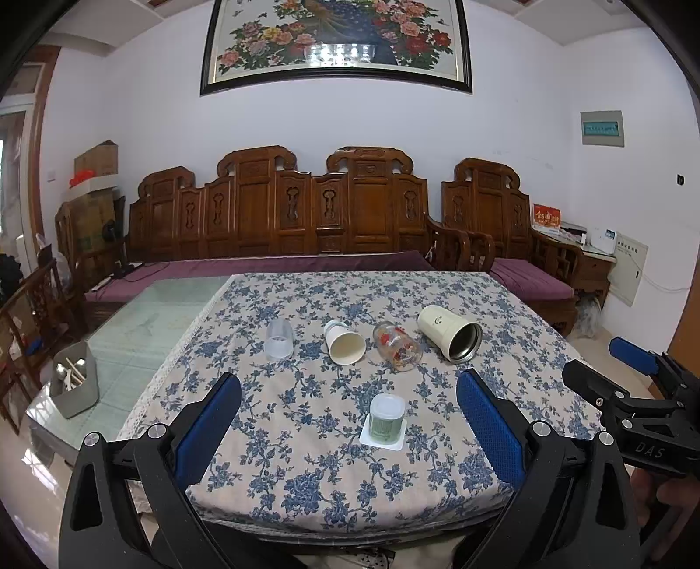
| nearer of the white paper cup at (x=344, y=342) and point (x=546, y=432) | Point (x=546, y=432) |
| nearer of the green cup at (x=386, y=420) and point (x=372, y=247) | The green cup at (x=386, y=420) |
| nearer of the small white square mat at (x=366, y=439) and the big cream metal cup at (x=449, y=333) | The small white square mat |
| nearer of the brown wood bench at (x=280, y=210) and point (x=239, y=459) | Point (x=239, y=459) |
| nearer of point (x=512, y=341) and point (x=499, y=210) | Point (x=512, y=341) |
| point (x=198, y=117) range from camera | 129cm |
